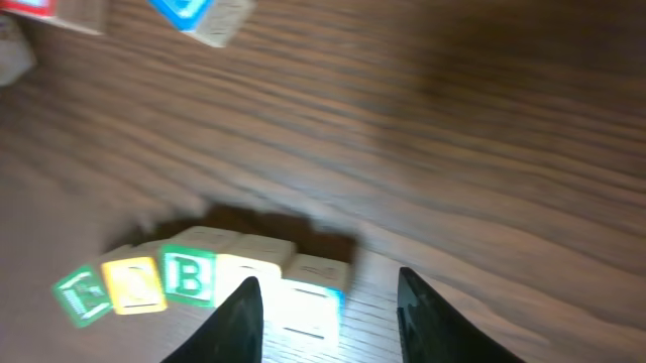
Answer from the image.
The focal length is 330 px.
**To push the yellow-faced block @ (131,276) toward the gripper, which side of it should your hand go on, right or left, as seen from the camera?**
left

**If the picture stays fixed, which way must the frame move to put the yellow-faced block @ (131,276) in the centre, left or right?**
left

